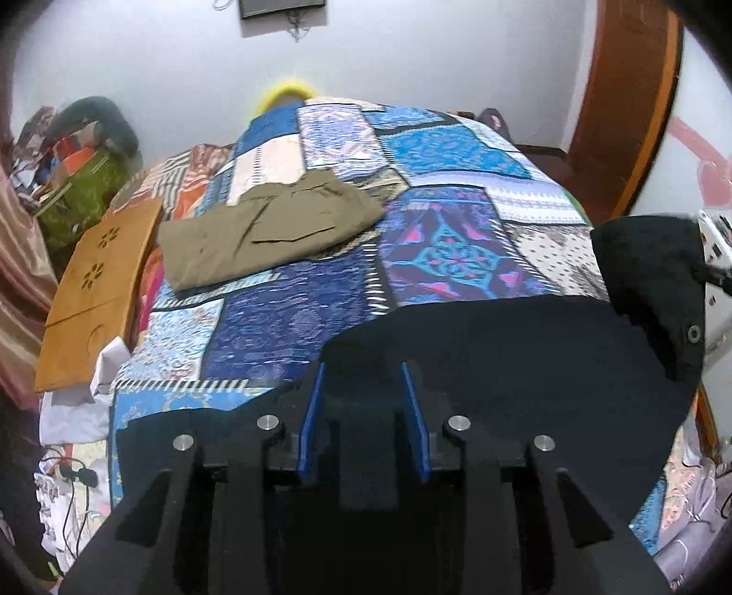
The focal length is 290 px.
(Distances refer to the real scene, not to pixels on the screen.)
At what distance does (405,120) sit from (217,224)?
53.0 centimetres

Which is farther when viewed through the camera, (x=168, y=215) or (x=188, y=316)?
(x=168, y=215)

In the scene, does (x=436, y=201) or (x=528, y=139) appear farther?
(x=528, y=139)

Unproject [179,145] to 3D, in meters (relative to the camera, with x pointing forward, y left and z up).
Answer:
(1.157, 1.018, 0.831)

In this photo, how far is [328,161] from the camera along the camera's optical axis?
0.54 meters

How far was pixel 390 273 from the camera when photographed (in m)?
0.30

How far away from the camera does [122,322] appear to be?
360mm

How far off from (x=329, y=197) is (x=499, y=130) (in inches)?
60.23

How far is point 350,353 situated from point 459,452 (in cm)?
14.4

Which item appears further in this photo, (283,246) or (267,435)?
(283,246)

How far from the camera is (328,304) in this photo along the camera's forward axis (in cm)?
31.9

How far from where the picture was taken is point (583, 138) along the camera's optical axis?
57.36 inches

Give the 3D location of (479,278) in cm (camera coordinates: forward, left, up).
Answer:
(30.0, -12.6, 2.1)

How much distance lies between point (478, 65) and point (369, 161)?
1456 mm

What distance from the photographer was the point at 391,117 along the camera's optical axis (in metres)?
0.64

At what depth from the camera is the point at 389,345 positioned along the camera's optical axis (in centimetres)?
20.3

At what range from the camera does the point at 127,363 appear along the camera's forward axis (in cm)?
24.1

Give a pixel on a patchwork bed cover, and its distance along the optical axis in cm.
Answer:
(293, 323), 29.5 cm
